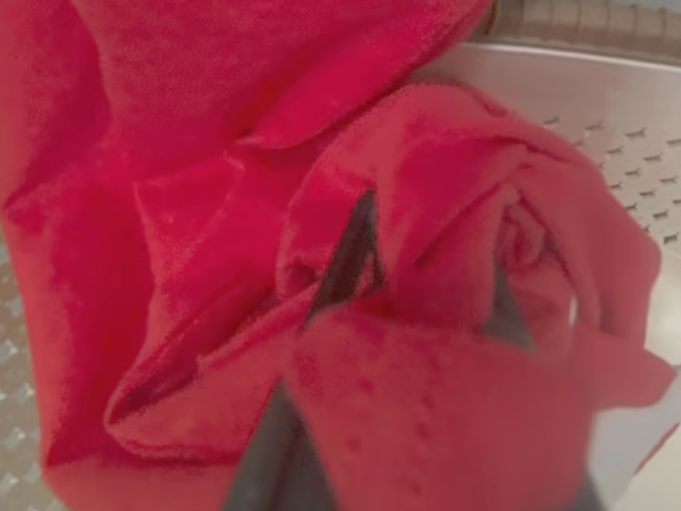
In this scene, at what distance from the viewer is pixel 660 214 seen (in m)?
0.234

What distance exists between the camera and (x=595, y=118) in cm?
18.5

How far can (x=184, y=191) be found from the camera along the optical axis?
0.131m

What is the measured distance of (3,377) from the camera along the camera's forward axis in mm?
212
